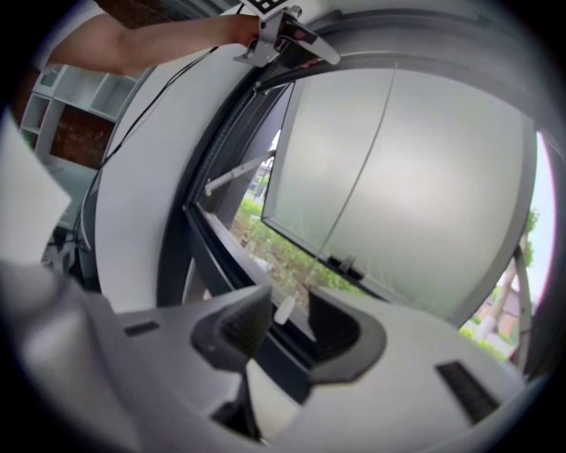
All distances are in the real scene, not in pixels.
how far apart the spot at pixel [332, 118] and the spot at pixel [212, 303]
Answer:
About 53.4 cm
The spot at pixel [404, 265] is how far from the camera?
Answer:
About 27.4 cm
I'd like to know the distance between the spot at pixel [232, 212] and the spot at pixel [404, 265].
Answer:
About 65.0 cm
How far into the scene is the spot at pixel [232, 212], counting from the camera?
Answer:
About 57.1 cm
